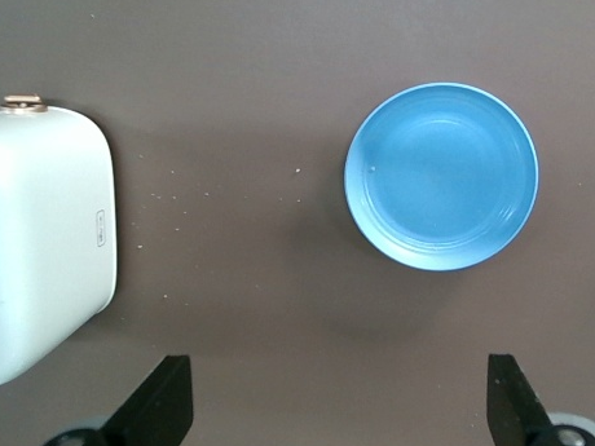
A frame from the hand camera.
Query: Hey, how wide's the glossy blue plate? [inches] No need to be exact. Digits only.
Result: 8
